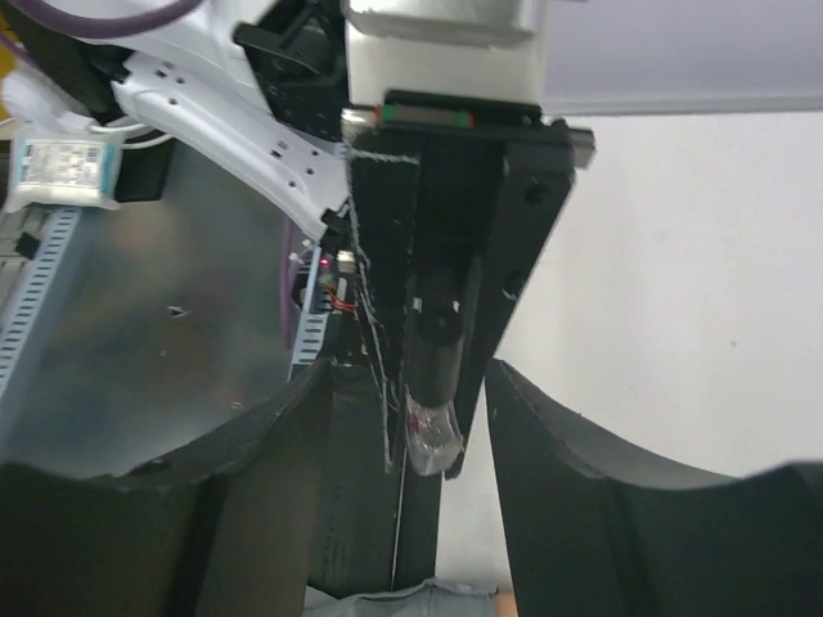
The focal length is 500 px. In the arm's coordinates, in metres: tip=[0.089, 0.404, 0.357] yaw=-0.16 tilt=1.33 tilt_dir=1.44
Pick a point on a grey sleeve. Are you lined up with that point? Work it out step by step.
Grey sleeve: pixel (439, 598)
Spot straight below the gripper: (410, 379)
Gap right in the image: about -0.016 m (measured parallel to the ground, though from here the point appears right of the landing spot)
Gap up in the image: about -0.079 m
Image right, in the arm's axes = (cos(yaw), sin(yaw)) = (cos(-0.16), sin(-0.16)) = (0.987, -0.159)
Image up, in the arm's axes = (-sin(yaw), cos(yaw)) = (0.159, 0.987)
Move = gap right * image right + gap up * image up = -0.016 * (0.987, -0.159) + (-0.079) * (0.159, 0.987) = (-0.028, -0.075) m
Target = tip + move = (0.089, 0.404) + (-0.028, -0.075) = (0.061, 0.329) m
Length of the move = sqrt((-0.028)^2 + (-0.075)^2) = 0.080 m
Lined up (within 0.02 m)? 0.080 >= 0.02, so no
